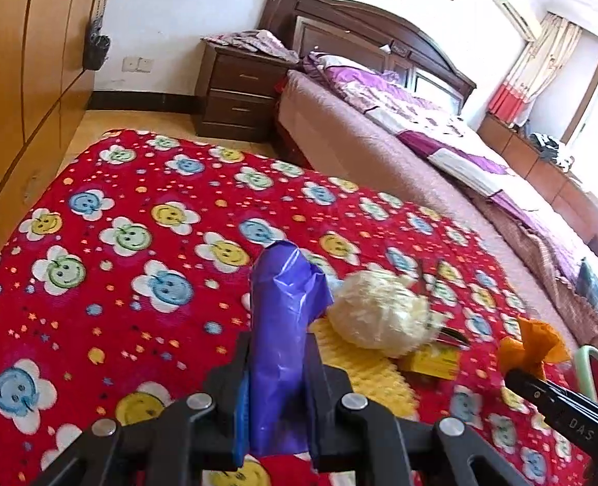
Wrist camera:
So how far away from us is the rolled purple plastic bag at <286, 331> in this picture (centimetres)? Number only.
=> 10
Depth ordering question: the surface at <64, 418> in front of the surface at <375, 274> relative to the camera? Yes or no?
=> Yes
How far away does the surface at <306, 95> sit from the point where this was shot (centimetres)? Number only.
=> 141
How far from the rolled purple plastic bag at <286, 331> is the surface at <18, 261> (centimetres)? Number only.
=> 19
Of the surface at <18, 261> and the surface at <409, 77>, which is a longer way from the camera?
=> surface at <409, 77>
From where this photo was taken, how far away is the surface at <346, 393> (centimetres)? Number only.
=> 8
